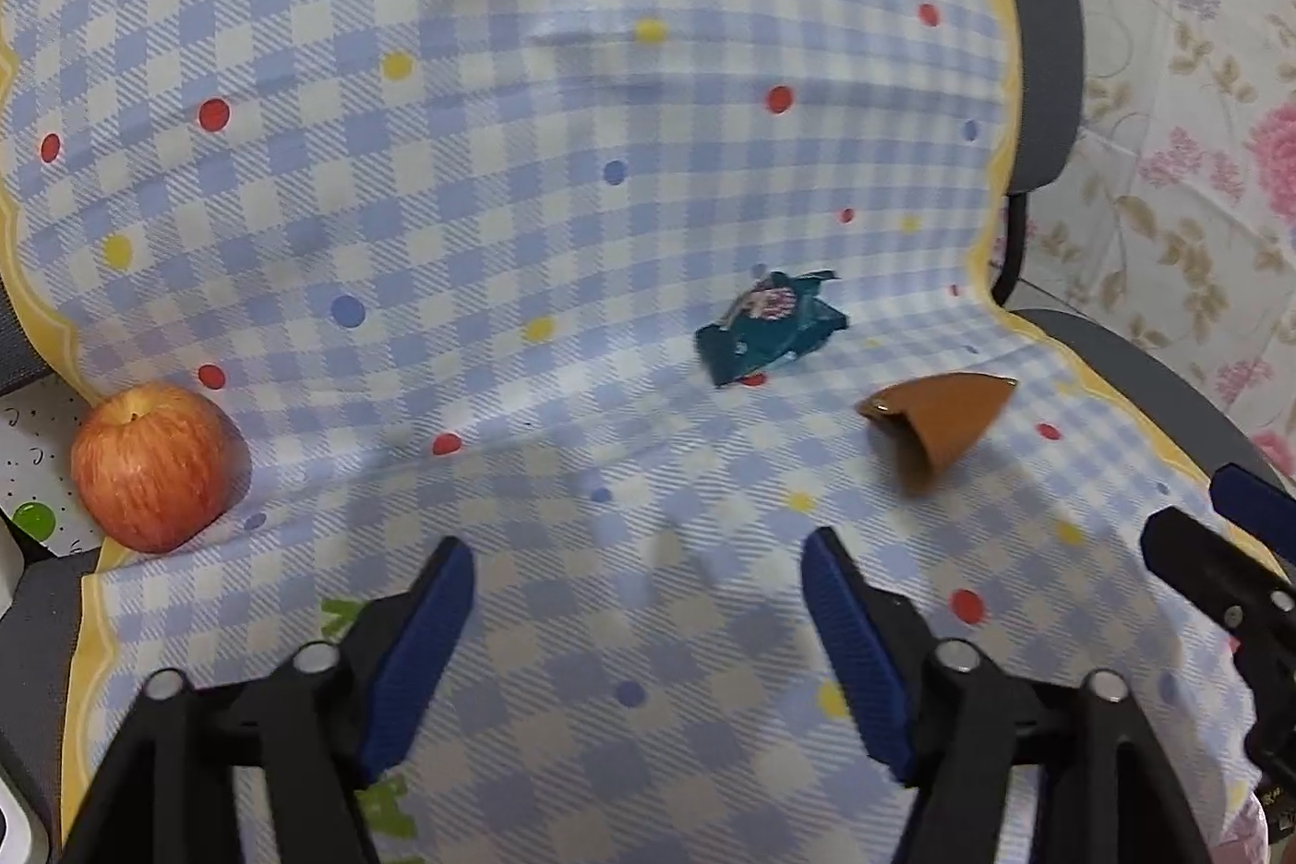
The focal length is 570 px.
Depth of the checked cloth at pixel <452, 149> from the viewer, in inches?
Approximately 7.6 in.
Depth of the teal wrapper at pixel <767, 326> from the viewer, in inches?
Approximately 10.6 in.
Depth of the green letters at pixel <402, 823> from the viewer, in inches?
Approximately 4.5 in.
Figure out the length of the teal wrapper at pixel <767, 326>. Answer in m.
Around 0.072 m, longest side.
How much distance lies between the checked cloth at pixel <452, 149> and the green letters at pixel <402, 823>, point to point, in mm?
The distance is about 225 mm.
